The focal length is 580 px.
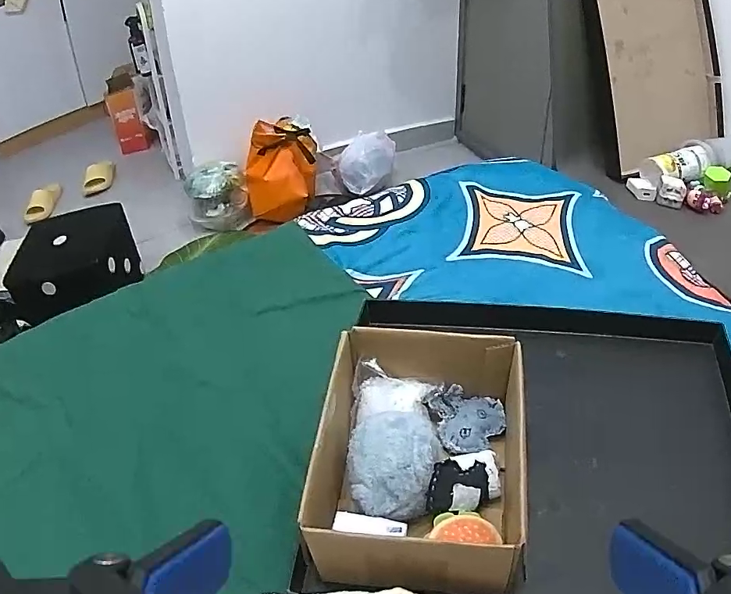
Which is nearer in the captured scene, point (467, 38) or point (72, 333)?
point (72, 333)

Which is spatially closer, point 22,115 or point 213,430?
point 213,430

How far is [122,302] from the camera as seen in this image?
741mm

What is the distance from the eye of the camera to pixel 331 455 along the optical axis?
45.4cm

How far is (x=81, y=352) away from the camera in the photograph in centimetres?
67.8

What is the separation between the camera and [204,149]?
165.4cm

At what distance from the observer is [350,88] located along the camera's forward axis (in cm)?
175.7

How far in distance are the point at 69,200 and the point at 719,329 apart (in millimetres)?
2069

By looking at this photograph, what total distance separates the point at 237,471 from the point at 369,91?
59.72 inches

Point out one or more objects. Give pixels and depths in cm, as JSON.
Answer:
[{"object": "cardboard box", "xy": [414, 556], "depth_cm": 36.4}, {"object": "black tray", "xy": [631, 428], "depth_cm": 52.1}]

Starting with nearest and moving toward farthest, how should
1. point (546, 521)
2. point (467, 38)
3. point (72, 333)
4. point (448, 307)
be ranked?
1. point (546, 521)
2. point (448, 307)
3. point (72, 333)
4. point (467, 38)

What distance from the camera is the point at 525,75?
1.593 metres

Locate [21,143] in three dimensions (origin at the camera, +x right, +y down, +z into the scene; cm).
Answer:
(-167.5, -80.1, 241.1)

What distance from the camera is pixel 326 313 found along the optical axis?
690 millimetres

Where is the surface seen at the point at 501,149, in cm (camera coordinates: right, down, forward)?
(43.3, -49.3, 183.9)

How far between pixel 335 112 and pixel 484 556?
1.629 metres

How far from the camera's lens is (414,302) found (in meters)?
0.646

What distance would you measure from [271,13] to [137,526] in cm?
144.4
